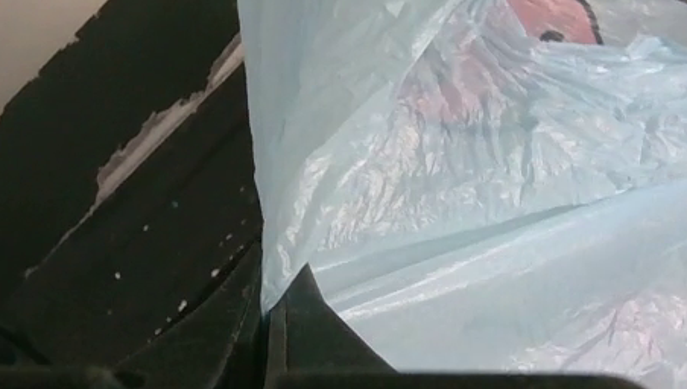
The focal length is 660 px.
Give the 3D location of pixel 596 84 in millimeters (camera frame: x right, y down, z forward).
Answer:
(96, -42, 258)

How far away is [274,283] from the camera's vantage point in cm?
11.9

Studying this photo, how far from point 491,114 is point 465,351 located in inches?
3.40

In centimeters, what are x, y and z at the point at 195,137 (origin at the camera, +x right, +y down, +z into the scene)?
(-6.3, -2.4, 27.5)

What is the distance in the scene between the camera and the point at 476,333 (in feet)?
0.80

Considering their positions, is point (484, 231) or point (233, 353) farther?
point (484, 231)

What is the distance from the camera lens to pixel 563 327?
26.0cm

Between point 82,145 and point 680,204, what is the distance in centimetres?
24.2

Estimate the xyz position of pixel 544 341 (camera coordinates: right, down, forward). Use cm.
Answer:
(7.6, 5.6, 25.7)

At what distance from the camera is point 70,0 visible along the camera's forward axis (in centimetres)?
24.4

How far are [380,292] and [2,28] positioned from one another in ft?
0.56

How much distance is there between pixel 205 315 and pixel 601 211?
20.2 cm

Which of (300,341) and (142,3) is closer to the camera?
(300,341)

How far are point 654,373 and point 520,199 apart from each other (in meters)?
0.10

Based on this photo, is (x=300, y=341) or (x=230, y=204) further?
(x=230, y=204)

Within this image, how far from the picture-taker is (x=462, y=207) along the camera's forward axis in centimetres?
23.6

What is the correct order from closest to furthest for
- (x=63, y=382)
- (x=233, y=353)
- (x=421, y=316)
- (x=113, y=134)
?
1. (x=63, y=382)
2. (x=233, y=353)
3. (x=421, y=316)
4. (x=113, y=134)

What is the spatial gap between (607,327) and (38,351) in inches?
9.19

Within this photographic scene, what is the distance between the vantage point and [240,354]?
0.09 metres

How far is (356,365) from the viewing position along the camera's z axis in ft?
0.27

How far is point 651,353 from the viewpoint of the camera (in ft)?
0.90

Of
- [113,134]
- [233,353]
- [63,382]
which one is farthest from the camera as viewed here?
[113,134]

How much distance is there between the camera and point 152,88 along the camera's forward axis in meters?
0.26
